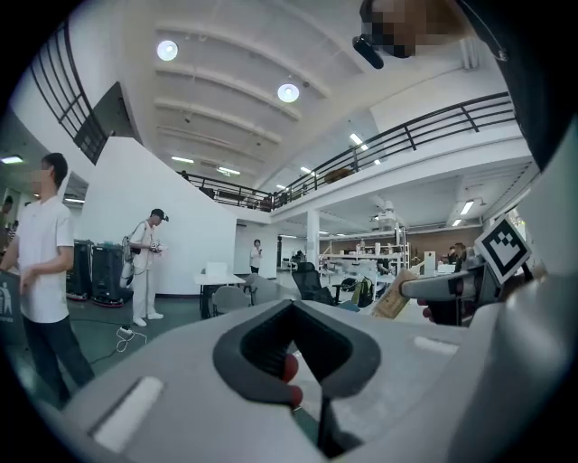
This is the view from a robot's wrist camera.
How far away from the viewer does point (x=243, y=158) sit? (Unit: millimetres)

~6411 millimetres

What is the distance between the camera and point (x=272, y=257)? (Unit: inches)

~249.6 inches

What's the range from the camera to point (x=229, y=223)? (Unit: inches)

~126.2 inches

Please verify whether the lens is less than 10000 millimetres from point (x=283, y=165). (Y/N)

Y

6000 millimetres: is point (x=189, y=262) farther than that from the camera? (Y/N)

N

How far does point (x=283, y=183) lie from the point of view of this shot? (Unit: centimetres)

~830.5 centimetres

